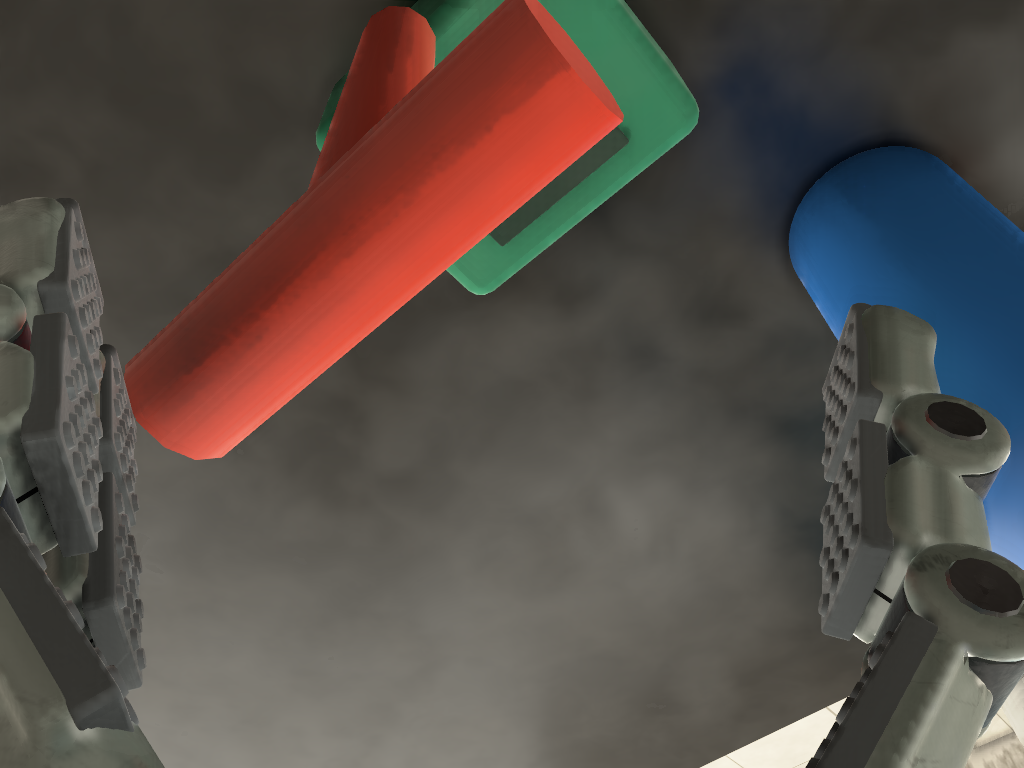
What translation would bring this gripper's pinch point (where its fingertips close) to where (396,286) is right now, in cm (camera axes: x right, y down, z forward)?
(-1.4, -0.8, 0.2)

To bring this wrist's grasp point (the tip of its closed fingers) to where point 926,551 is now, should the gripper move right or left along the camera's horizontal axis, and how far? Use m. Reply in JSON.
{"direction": "right", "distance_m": 0.052}

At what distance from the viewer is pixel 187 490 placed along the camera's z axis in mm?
474

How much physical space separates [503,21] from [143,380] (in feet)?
0.296

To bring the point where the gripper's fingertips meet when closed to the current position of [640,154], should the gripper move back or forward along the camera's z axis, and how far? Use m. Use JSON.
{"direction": "forward", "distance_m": 0.164}

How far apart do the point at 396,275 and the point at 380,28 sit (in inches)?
4.71

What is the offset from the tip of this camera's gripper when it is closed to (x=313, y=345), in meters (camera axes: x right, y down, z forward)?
(-0.030, 0.001, 0.007)

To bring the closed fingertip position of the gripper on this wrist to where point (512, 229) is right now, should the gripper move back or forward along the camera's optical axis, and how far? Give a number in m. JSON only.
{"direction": "forward", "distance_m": 0.177}

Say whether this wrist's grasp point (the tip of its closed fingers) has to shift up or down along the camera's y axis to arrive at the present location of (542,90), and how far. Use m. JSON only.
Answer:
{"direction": "up", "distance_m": 0.035}

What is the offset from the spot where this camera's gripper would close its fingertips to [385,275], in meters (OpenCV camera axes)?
(-0.016, -0.010, 0.000)

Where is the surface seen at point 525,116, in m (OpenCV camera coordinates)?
(0.002, -0.040, 0.130)

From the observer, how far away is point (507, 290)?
0.409m

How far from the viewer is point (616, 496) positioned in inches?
19.30

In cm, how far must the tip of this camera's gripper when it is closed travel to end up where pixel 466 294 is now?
26.7

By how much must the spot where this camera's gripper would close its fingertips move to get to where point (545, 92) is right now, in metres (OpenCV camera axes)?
(0.010, -0.034, -0.017)

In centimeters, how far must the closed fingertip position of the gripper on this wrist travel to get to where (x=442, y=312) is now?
27.2

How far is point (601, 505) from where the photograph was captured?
49.4cm

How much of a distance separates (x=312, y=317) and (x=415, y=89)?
1.61 inches

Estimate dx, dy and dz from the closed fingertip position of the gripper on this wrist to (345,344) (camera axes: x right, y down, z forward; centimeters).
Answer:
(-2.5, 0.1, 1.1)

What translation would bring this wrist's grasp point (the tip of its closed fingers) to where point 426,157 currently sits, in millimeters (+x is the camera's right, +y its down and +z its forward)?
(-8, -27, -11)
